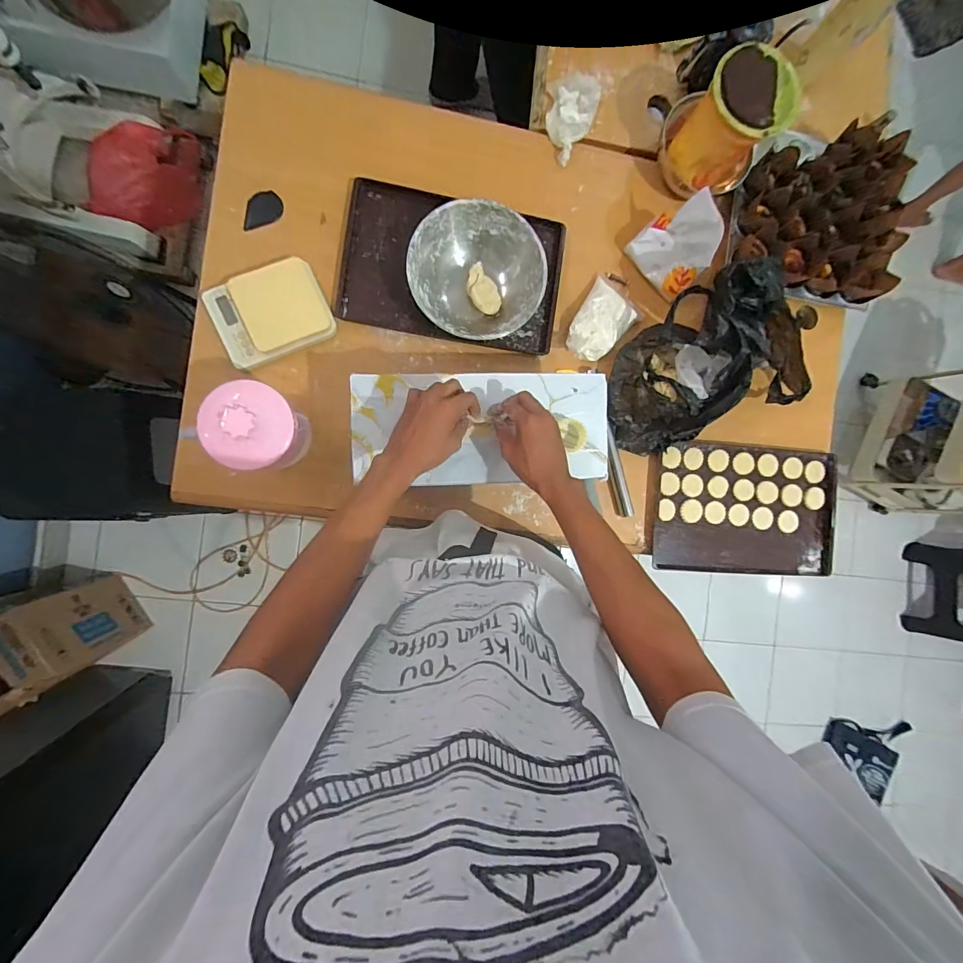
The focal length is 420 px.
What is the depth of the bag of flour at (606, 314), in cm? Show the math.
Edge pixels: (624, 283), (580, 360)
True size ≈ 15.9 cm
Size in pixels = √((624 − 580)² + (360 − 283)²) = 89 px
Distance from the camera = focal length × true size / size in pixels = 420 × 15.9 / 89 = 75.0 cm
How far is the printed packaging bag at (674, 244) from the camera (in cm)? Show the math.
Edge pixels: (641, 274), (719, 210)
True size ≈ 17.4 cm
Size in pixels = √((719 − 641)² + (274 − 210)²) = 101 px
Distance from the camera = focal length × true size / size in pixels = 420 × 17.4 / 101 = 72.4 cm
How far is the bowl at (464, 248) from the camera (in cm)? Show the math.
Edge pixels: (476, 198), (476, 341)
True size ≈ 24.0 cm
Size in pixels = 341 − 198 = 143 px
Distance from the camera = focal length × true size / size in pixels = 420 × 24.0 / 143 = 70.5 cm
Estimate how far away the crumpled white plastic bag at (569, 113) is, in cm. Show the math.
Edge pixels: (590, 74), (561, 166)
True size ≈ 17.0 cm
Size in pixels = √((590 − 561)² + (166 − 74)²) = 96 px
Distance from the camera = focal length × true size / size in pixels = 420 × 17.0 / 96 = 74.4 cm
